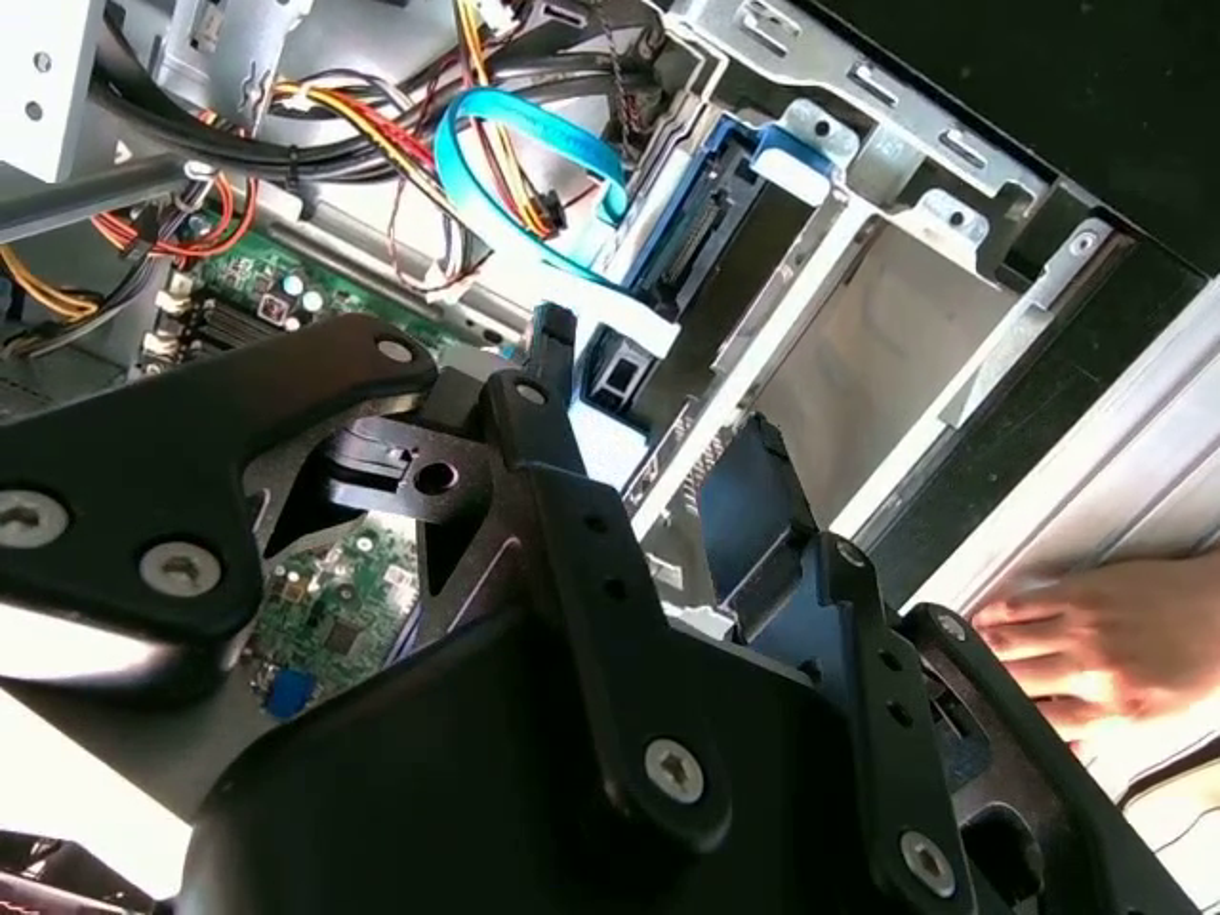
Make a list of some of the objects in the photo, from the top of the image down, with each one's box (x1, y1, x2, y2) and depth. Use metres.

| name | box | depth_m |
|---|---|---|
| black cable | [90, 19, 393, 183] | 0.202 |
| black cable | [269, 51, 612, 122] | 0.274 |
| black cable | [345, 72, 654, 183] | 0.228 |
| blue ribbon cable | [435, 88, 627, 282] | 0.157 |
| green circuit board | [194, 233, 456, 355] | 0.311 |
| green circuit board | [248, 520, 419, 702] | 0.395 |

